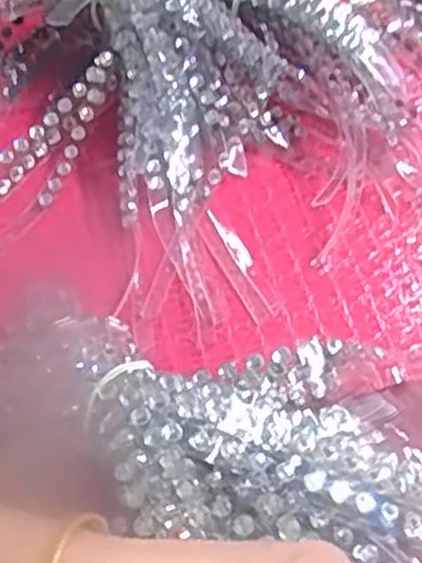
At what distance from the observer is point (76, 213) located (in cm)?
45.0

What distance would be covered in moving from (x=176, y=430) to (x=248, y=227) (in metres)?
0.190

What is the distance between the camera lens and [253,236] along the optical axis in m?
0.449

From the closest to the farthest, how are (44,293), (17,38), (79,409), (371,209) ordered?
1. (79,409)
2. (44,293)
3. (371,209)
4. (17,38)

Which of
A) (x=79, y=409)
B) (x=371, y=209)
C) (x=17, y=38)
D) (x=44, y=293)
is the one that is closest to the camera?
(x=79, y=409)

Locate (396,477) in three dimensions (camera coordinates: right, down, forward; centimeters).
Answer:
(7.9, 8.4, 32.4)

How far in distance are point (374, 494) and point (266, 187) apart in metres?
0.219

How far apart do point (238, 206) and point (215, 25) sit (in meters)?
0.114

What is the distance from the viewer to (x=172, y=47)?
1.522 ft

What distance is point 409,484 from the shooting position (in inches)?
12.77

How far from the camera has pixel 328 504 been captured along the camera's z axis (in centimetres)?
30.1

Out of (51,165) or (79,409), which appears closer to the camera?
(79,409)

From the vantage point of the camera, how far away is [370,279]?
435 millimetres

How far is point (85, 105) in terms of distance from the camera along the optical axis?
0.473 metres

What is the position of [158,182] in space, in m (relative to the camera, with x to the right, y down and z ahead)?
(-0.032, -0.059, 0.462)

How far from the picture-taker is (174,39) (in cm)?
46.9

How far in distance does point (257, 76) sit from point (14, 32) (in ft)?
0.549

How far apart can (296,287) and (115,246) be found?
0.105 metres

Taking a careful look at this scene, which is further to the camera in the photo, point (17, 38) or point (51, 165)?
point (17, 38)

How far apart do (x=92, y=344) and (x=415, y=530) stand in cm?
15.8

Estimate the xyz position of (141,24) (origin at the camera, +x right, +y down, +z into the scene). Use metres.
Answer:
(-0.041, -0.150, 0.461)

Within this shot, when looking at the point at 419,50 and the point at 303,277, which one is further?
the point at 419,50

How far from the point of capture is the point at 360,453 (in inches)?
12.85
